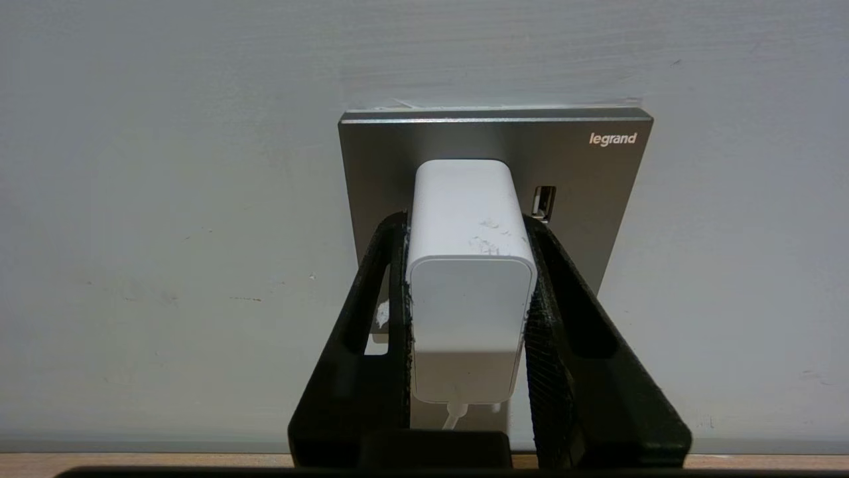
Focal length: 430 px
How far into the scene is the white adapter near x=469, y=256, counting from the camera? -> 9.6 cm
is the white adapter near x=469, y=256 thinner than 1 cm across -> no
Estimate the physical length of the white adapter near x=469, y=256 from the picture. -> 7.2 cm
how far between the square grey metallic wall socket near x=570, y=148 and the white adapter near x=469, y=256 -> 5.8 cm
